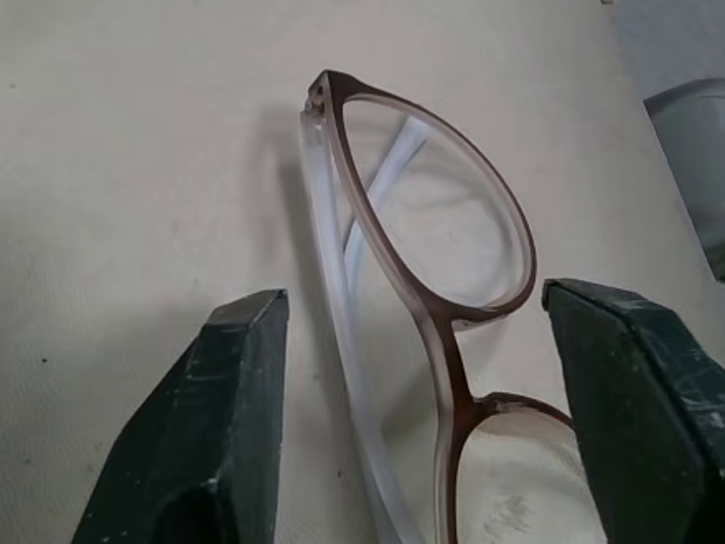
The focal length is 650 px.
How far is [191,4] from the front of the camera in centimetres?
17.0

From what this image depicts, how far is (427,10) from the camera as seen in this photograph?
6.77 inches

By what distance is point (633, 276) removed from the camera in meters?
0.14

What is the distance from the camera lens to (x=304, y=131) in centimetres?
15.2

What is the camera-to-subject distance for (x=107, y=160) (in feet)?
0.49

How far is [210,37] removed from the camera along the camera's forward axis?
16.6 centimetres

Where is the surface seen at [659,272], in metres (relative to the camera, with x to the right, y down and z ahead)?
(0.065, 0.000, 0.142)

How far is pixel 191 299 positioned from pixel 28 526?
5.0 cm

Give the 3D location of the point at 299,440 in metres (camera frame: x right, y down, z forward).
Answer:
(-0.012, 0.032, 0.126)

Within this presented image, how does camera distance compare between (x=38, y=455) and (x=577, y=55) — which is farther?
(x=577, y=55)

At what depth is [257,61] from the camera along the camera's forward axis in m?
0.16

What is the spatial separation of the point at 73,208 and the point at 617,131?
0.422 feet

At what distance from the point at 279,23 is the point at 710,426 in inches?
5.67

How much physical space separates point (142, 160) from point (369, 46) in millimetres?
65

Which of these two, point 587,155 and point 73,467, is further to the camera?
point 587,155

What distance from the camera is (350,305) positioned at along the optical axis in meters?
0.14

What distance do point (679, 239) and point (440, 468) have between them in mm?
77

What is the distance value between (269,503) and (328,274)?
0.203ft

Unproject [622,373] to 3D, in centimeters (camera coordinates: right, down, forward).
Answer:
(3.1, 1.2, 7.8)

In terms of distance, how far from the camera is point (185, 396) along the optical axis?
0.234ft
